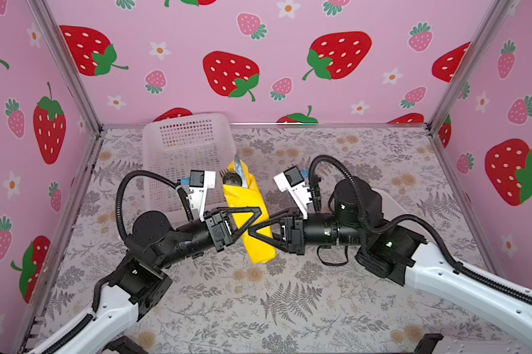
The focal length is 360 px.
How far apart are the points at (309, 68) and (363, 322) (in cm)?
72.6
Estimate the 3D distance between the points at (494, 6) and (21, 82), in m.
1.194
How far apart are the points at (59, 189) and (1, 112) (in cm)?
30.4
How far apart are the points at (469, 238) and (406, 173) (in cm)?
25.1
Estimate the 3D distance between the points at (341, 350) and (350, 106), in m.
0.764
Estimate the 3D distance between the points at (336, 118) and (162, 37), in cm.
65.2
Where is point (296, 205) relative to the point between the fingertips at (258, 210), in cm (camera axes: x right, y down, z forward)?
6.4, -1.5, -4.9
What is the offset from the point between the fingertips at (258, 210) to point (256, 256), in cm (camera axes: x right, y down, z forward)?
-0.4, 8.5, -0.6
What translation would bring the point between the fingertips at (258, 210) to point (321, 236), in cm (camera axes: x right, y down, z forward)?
10.5, 3.4, -6.0
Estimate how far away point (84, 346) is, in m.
0.479
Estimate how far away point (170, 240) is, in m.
0.543
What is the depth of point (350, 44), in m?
1.058
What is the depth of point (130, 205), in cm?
104.4
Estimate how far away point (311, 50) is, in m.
1.069
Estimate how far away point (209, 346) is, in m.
0.803
